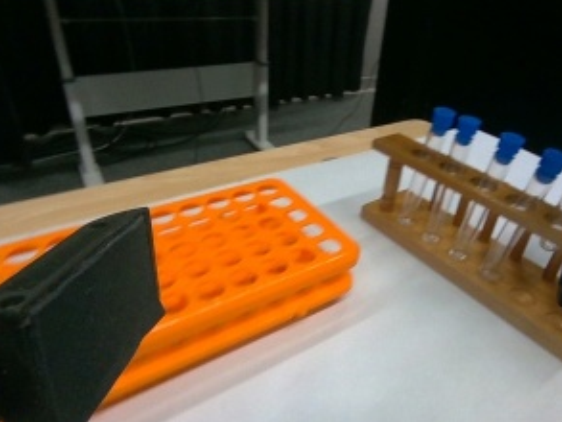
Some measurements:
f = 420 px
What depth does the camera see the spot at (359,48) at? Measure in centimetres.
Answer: 265 centimetres
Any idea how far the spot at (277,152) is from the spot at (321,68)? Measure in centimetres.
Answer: 215 centimetres
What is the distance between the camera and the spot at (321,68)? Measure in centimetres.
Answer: 256 centimetres
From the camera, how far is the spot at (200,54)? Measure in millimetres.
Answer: 2098 millimetres
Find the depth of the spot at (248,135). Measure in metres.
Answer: 2.09 metres
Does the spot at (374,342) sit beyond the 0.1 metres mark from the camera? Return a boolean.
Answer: True
